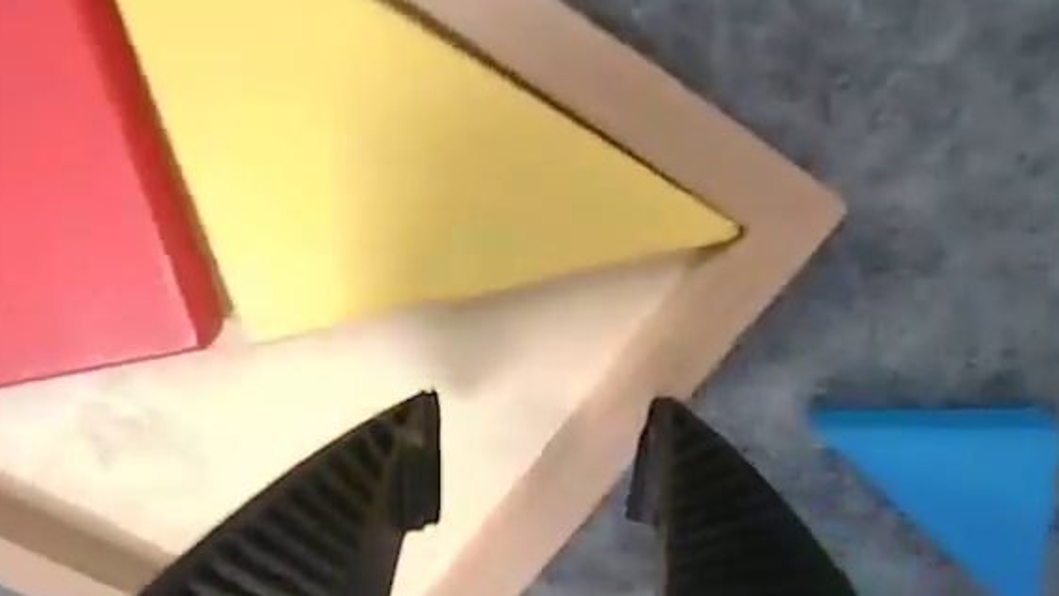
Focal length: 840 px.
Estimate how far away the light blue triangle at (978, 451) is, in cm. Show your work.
Physical span ≈ 2.3 cm
Edges: (915, 522), (1019, 407)
Span in pixels = √((1019 − 915)² + (522 − 407)²) = 155 px
Depth = focal length × physical span / span in pixels = 840 × 2.3 / 155 = 12.5 cm
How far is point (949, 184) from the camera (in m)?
0.117
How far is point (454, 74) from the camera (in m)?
0.103
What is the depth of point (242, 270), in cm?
11.5
